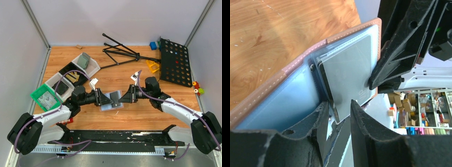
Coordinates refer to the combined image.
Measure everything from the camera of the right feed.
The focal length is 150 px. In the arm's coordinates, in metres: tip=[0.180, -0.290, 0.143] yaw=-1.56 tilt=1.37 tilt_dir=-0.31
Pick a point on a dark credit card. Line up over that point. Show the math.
Dark credit card: pixel (347, 76)
Where the gripper would land: (260, 111)
Offset right in the image ≈ -0.013 m (measured parallel to the ground, though from here the point appears right of the landing spot)
Offset up in the image ≈ 0.020 m
Image right, in the arm's axes = (cos(yaw), sin(yaw)) = (cos(-1.56), sin(-1.56)) = (0.011, -1.000)
Image up, in the arm's axes = (-sin(yaw), cos(yaw)) = (1.000, 0.011)
Move = offset right × image right + offset up × image up = -0.013 × (0.011, -1.000) + 0.020 × (1.000, 0.011) = (0.020, 0.013) m
Target = tip + move = (0.180, -0.290) + (0.020, 0.013) = (0.200, -0.277) m
Distance to move = √(0.020² + 0.013²) = 0.024 m
Lined up to begin with (within 0.02 m)? 0.024 ≥ 0.02, so no
